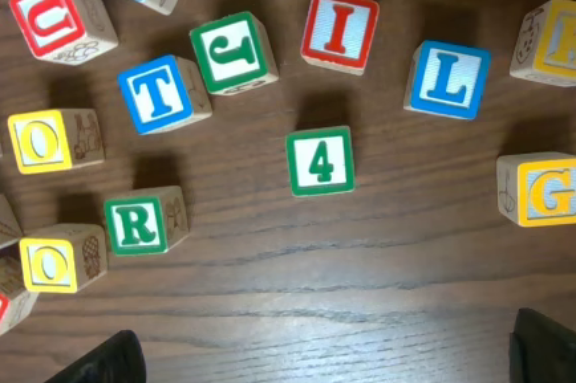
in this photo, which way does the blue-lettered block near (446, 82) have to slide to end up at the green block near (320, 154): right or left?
Left

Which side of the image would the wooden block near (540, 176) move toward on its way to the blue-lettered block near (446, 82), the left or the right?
Left

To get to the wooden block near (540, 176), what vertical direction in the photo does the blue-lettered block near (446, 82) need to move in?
Down

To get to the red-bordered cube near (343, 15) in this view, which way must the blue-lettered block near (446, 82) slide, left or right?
Left

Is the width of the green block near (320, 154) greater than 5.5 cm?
No

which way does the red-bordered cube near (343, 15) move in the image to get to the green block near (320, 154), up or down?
Down

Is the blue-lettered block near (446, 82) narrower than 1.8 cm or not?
No

